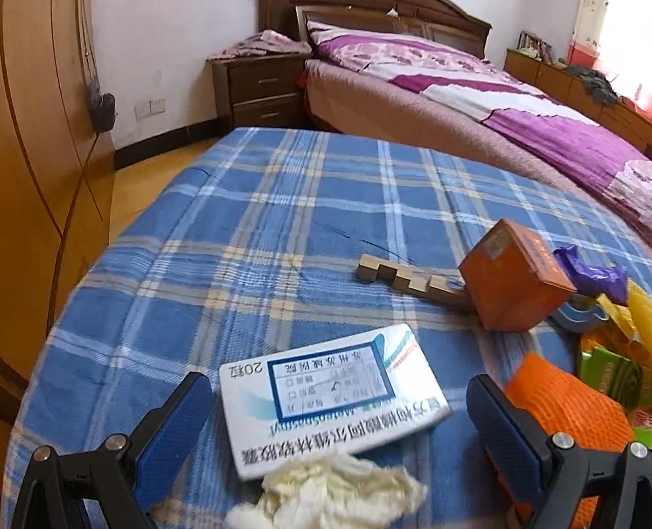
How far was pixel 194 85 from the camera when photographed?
142.6 centimetres

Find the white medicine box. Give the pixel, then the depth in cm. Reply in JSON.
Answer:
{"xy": [332, 397], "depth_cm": 11.4}

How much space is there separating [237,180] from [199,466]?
0.222 meters

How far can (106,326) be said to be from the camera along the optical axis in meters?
0.147

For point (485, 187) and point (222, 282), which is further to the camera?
point (485, 187)

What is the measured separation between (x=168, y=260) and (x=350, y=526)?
7.13 inches

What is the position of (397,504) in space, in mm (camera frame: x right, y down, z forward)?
(22, 77, 76)

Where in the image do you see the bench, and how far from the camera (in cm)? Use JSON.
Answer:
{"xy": [294, 195], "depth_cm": 24.5}

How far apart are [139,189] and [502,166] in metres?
1.527

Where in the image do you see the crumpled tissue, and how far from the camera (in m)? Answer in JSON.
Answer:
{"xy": [314, 524], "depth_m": 0.067}

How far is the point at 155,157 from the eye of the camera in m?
1.558

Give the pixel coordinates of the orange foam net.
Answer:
[567, 417]

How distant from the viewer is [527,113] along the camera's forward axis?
2.719 ft

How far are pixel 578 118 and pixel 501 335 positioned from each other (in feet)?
6.555

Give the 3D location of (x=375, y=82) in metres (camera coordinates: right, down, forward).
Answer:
(0.190, -0.741, 1.092)

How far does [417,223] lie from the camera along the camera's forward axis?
0.752 ft

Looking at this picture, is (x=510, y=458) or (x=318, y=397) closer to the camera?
(x=510, y=458)

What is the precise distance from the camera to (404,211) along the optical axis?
0.787 feet

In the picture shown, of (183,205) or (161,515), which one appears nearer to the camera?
(161,515)

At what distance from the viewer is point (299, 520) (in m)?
0.067

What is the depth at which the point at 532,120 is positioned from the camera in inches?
29.41
